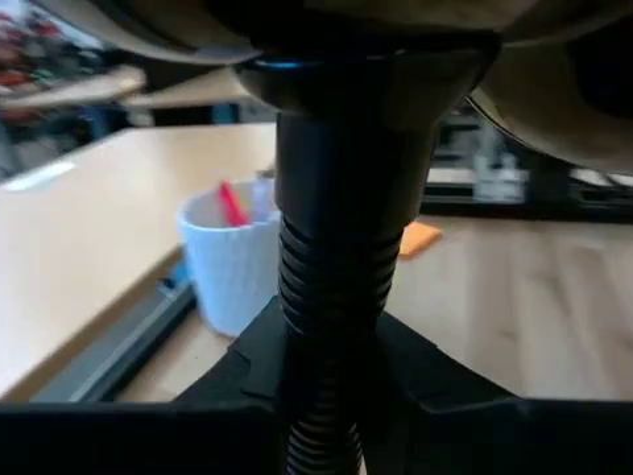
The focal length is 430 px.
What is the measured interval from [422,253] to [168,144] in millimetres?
1047

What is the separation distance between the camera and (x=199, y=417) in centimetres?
3.4

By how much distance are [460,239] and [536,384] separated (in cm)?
24.3

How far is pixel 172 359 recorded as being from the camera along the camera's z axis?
1.317 feet

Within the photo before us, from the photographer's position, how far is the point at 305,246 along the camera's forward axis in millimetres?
73

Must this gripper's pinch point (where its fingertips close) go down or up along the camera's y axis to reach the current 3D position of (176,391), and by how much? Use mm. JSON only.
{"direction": "down", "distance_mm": 116}

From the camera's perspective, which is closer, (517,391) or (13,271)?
(517,391)

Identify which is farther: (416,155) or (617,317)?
(617,317)

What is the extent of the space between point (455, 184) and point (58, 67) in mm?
3856

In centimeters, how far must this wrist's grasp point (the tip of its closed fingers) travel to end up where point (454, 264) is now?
42.6

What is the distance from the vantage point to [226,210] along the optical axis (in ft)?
1.410

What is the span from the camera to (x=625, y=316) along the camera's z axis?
1.331 ft

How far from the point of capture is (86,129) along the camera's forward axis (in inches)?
125.87

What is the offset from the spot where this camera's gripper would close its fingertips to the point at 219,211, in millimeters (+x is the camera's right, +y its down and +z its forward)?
(-101, -46, 321)

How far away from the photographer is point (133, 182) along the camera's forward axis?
3.290 feet

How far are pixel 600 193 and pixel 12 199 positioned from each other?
1.199 m

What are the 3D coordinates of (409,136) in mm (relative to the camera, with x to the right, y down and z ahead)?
(13, -15, 63)

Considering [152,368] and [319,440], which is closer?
[319,440]

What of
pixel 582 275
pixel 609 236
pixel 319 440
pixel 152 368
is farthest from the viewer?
pixel 609 236

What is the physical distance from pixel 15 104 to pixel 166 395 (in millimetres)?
3180

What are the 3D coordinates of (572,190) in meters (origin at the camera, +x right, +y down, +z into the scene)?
(0.337, -0.062, 0.587)

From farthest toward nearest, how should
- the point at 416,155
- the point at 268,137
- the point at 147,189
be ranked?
the point at 268,137 > the point at 147,189 > the point at 416,155

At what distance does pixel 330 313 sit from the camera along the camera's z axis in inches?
3.06

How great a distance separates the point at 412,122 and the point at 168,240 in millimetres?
681

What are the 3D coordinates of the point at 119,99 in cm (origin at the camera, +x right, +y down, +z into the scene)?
(-113.5, -79.3, 237.6)

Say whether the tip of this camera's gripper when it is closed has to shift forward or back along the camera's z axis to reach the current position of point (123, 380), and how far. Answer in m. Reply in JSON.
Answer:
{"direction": "forward", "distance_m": 0.262}

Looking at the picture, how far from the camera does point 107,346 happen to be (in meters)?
0.497
